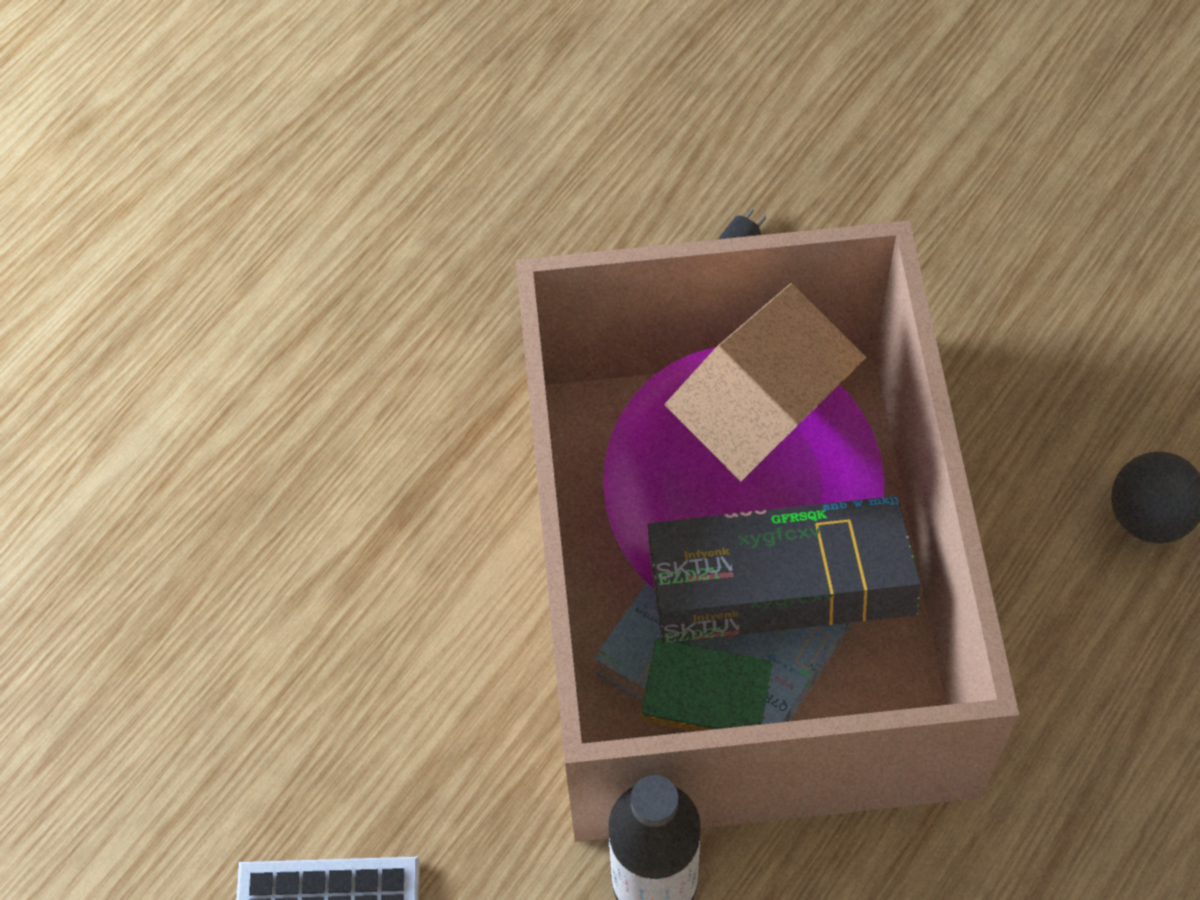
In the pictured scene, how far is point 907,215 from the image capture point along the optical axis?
65.16 inches

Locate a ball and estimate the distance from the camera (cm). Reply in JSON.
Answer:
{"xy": [1157, 497], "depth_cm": 144.3}

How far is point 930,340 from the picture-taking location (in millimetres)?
1394

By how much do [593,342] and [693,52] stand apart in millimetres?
367

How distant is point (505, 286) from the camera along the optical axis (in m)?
1.630

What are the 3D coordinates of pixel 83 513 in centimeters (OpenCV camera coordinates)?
(-41.6, 5.1, 153.5)

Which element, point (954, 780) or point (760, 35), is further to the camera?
point (760, 35)

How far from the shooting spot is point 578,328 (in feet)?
4.947

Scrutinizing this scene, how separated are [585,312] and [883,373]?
25.5 centimetres

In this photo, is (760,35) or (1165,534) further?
(760,35)

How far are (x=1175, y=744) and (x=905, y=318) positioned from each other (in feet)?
1.230

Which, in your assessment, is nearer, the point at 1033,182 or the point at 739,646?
the point at 739,646

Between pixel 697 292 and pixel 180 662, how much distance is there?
0.491 m

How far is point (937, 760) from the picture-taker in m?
1.317

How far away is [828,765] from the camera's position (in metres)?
1.302

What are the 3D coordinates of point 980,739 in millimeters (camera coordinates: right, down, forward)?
(257, 196, 1288)

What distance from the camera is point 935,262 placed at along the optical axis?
1.631m

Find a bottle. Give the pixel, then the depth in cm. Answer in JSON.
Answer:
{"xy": [654, 842], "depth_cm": 123.1}

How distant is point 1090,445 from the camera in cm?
154.1
